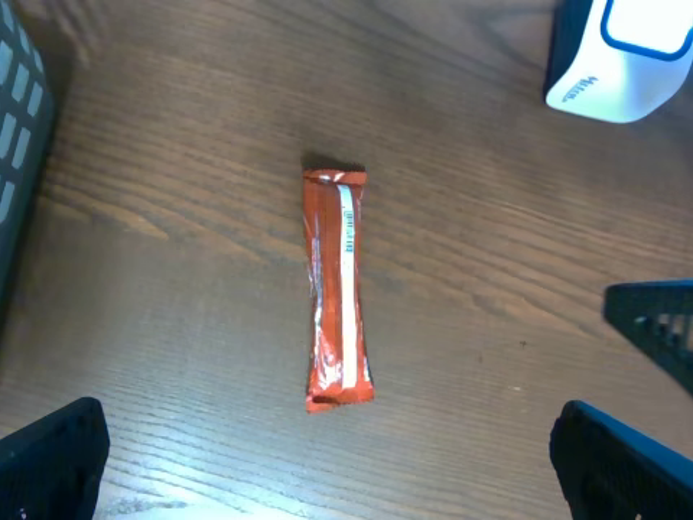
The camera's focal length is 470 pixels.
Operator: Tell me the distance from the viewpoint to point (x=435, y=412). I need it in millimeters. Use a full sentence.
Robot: From the lens, point (x=435, y=412) is about 364 millimeters away.
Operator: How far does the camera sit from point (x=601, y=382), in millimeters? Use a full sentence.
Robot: Looking through the camera, point (x=601, y=382) is about 387 millimeters away.
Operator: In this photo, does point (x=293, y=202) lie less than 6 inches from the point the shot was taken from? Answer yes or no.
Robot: no
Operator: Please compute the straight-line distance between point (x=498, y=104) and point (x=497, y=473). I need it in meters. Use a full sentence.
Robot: The segment joining point (x=498, y=104) and point (x=497, y=473) has a length of 0.300 meters.
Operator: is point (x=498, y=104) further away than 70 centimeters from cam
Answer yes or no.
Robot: no
